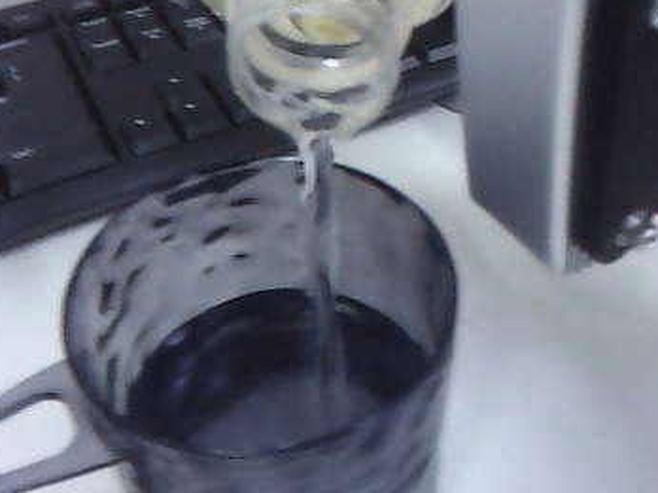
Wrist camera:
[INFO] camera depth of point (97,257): 18.1cm
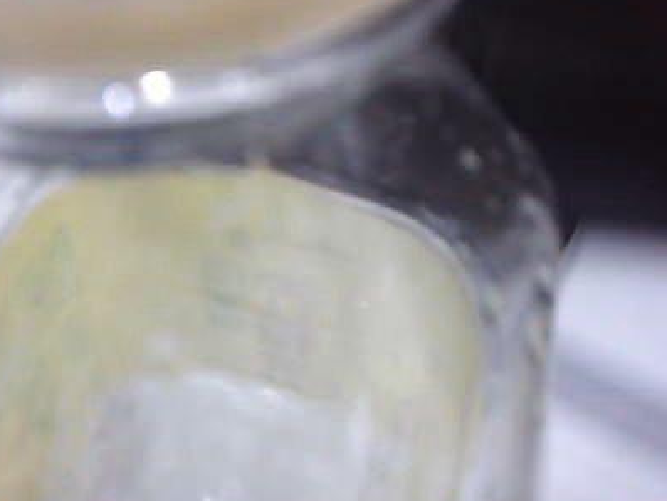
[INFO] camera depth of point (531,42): 23.7cm
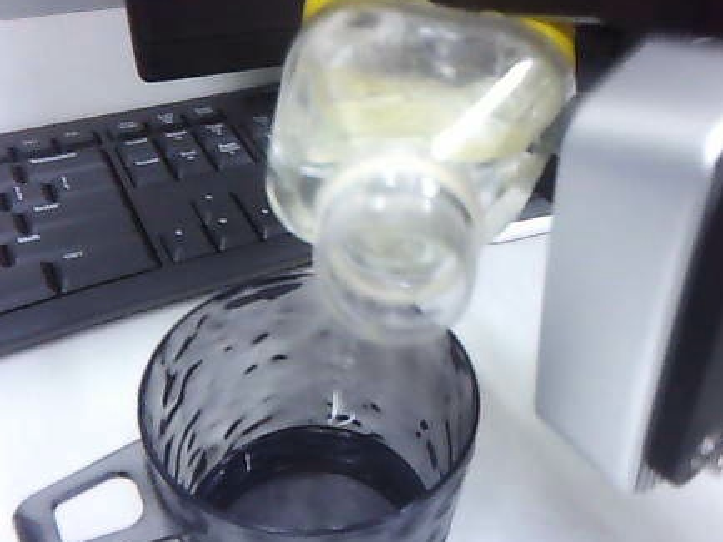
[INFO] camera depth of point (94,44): 38.3cm
